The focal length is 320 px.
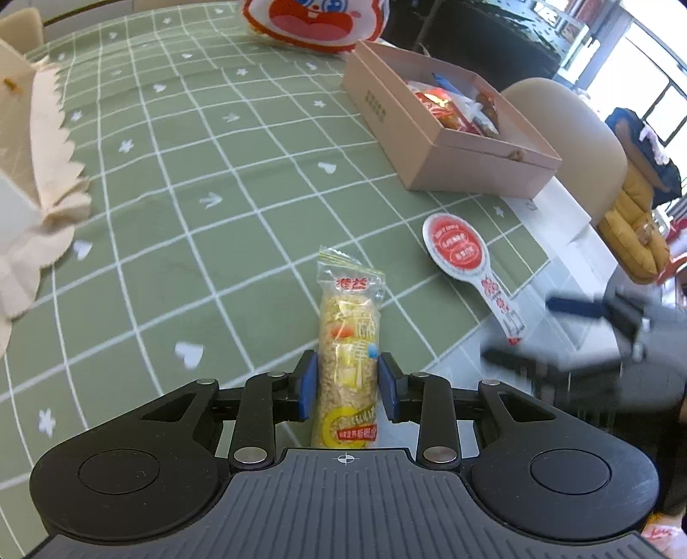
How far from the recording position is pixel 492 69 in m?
1.564

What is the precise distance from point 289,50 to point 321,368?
1.478ft

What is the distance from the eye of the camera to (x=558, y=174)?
0.601 metres

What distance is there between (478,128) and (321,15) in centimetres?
27.6

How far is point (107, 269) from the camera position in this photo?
158 mm

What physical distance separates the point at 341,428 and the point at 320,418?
0.035 feet

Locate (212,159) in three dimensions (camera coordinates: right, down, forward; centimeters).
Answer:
(-10.4, -9.8, 22.5)

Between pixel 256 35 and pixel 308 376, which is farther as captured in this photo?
pixel 256 35

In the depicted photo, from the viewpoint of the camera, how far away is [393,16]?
5.285ft

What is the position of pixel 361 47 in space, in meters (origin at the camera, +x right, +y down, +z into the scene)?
(0.020, -0.268, 0.292)

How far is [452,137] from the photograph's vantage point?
0.735ft

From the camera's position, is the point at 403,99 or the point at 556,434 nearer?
the point at 556,434

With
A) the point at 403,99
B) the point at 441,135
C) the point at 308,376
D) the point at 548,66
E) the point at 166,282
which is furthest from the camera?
the point at 548,66

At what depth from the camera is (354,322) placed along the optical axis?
152 mm

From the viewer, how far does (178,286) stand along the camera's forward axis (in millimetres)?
168

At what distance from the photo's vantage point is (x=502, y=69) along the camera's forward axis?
1510mm

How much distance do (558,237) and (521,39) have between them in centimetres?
189.9

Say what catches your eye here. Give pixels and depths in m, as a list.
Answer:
- pink box (442, 128): 0.215 m
- rice bar (349, 344): 0.145 m
